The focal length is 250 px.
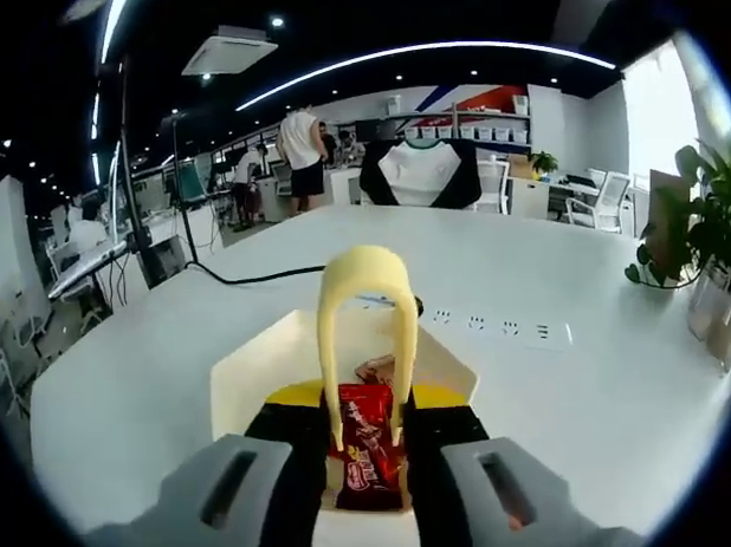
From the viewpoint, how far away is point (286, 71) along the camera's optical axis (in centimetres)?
297.9

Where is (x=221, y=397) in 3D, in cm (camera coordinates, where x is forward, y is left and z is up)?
(16.1, 11.8, -10.2)

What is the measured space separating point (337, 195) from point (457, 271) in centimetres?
313.7

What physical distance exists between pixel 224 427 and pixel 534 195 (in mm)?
2616

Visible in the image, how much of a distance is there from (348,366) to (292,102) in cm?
599.5

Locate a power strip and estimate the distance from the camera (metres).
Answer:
(489, 327), 0.249 metres

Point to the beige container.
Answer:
(258, 372)

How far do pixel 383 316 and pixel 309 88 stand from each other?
223.80 inches

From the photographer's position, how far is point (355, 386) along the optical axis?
16.5 centimetres

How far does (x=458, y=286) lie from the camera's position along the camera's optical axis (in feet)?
1.102

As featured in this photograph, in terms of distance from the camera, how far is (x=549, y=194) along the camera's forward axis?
1.872m

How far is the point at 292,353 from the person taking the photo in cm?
23.2

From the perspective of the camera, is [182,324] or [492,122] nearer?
[182,324]

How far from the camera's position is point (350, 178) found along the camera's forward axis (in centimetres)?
344.1

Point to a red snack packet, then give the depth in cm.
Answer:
(368, 443), 12.4 cm

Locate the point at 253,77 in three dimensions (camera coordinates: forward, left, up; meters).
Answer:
(2.859, 1.871, 3.259)

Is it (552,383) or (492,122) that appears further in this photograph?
(492,122)

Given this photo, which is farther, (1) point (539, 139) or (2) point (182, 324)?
(1) point (539, 139)

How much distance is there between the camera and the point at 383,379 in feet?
0.575

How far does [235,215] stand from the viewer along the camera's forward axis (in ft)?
13.547
